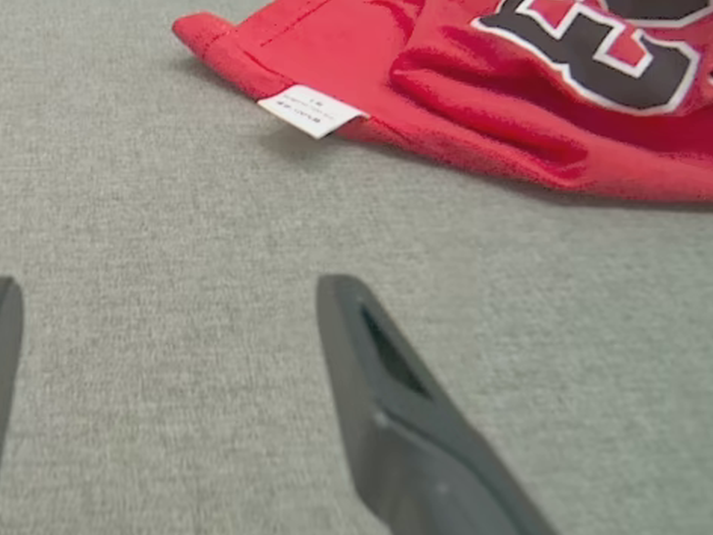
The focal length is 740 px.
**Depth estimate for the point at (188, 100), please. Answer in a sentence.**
The distance between the lens and the point at (188, 100) is 26.6 centimetres.

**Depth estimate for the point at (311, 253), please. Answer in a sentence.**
The distance between the lens and the point at (311, 253) is 21.6 centimetres.

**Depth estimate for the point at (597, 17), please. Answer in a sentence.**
The distance between the lens and the point at (597, 17) is 28.2 centimetres.

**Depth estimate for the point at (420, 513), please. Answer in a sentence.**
The distance between the lens and the point at (420, 513) is 7.6 centimetres.

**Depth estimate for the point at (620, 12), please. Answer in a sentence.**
The distance between the lens and the point at (620, 12) is 28.8 centimetres.

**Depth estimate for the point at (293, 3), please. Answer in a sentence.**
The distance between the lens and the point at (293, 3) is 31.0 centimetres.

